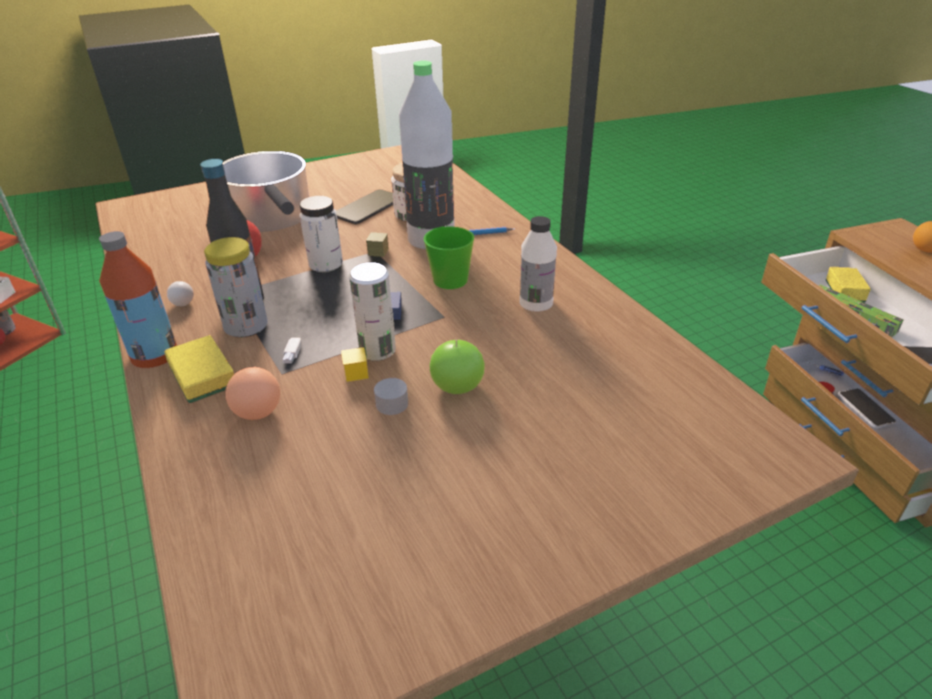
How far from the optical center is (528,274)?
104.1 cm

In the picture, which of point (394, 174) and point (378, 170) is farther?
point (378, 170)

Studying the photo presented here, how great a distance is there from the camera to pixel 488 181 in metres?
3.41

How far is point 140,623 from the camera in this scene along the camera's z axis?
1.50 m

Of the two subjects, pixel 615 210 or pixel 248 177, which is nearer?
pixel 248 177

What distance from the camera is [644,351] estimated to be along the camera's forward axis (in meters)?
0.98

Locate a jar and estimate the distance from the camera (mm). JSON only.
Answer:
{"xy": [236, 287], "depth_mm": 971}

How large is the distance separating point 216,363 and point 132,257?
175 mm

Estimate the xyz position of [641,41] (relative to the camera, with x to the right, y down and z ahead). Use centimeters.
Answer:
(99.8, -175.5, 389.0)

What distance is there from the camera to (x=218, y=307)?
1001 mm

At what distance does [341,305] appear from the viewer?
1.10 meters

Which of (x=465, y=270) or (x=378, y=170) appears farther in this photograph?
(x=378, y=170)

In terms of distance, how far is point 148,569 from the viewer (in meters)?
1.61

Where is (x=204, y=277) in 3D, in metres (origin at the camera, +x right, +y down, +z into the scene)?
(-0.450, -0.125, 1.176)

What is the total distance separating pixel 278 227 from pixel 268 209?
0.04 meters

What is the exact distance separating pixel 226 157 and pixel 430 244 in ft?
6.92

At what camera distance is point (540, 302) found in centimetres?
106.5

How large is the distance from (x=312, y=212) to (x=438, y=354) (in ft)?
1.26

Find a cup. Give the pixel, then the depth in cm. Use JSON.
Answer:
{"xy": [451, 260], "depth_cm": 108.8}
